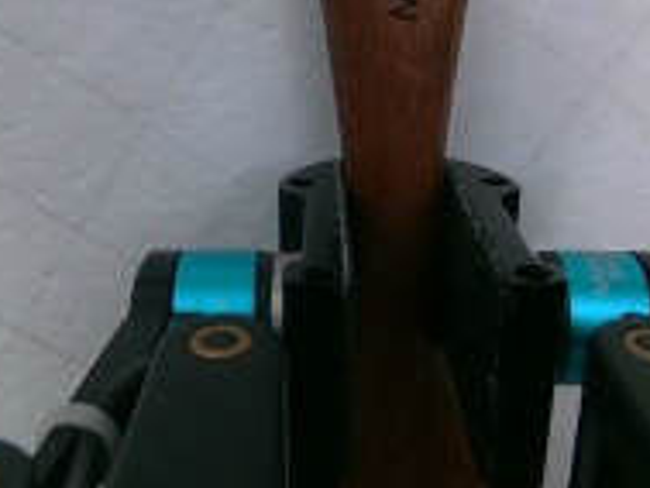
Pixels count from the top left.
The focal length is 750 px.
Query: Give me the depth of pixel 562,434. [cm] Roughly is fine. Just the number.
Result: 11
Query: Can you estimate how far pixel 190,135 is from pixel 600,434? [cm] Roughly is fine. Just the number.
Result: 6
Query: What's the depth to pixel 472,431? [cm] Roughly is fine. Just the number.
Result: 8
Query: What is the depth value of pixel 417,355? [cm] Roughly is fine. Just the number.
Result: 9
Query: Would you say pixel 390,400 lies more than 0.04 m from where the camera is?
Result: yes
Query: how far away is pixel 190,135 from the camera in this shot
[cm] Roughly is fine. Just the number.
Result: 10
